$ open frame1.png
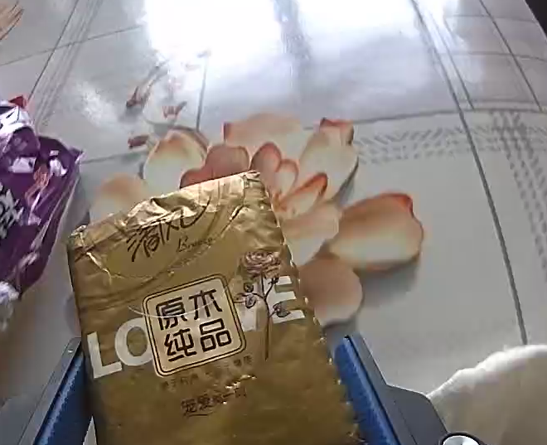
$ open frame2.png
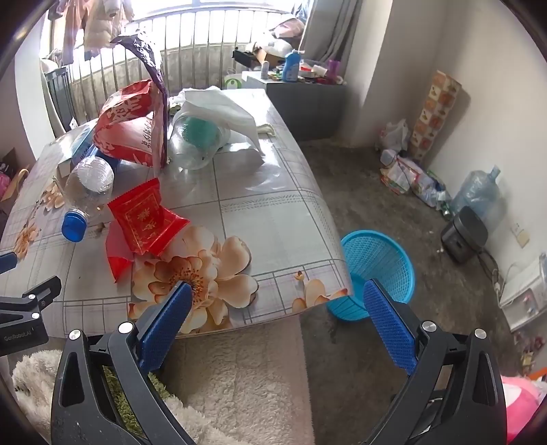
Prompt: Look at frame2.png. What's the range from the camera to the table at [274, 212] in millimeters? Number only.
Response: 220

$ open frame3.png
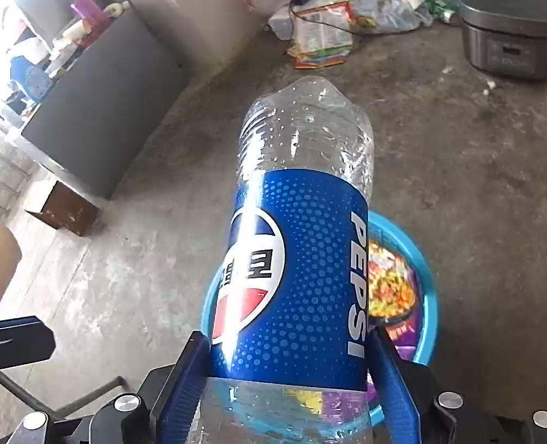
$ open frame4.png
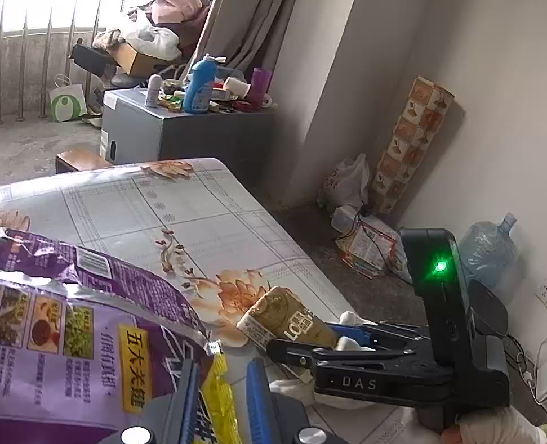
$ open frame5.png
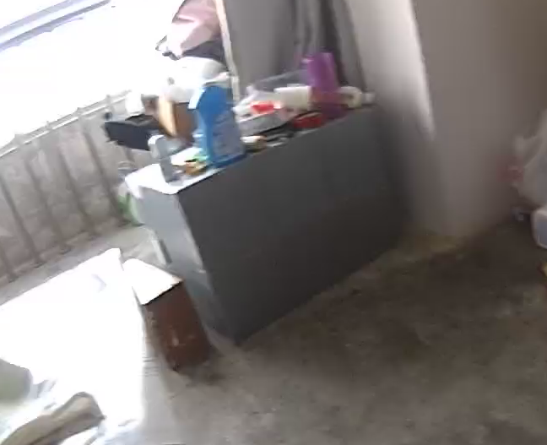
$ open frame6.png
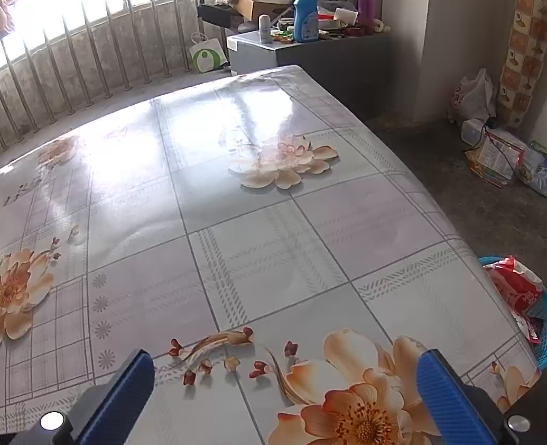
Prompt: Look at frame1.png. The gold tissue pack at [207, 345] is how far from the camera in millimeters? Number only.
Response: 99

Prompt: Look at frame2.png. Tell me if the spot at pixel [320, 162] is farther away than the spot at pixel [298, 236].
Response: Yes

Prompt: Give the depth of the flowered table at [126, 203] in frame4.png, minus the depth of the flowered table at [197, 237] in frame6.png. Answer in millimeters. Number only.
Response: 112

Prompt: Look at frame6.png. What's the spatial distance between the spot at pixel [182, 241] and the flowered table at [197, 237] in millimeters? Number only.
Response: 13

